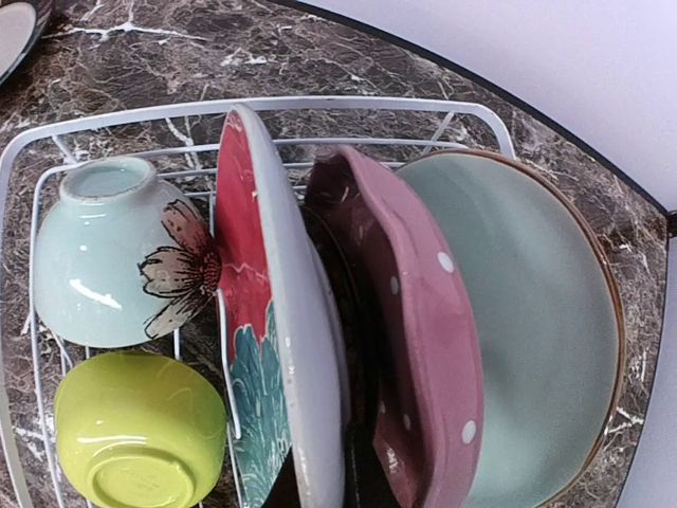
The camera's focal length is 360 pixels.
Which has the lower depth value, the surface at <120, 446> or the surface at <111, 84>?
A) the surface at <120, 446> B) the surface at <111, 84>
A) the surface at <120, 446>
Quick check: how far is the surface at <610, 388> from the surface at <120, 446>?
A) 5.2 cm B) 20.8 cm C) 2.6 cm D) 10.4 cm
B) 20.8 cm
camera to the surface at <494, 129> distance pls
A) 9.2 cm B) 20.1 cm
B) 20.1 cm
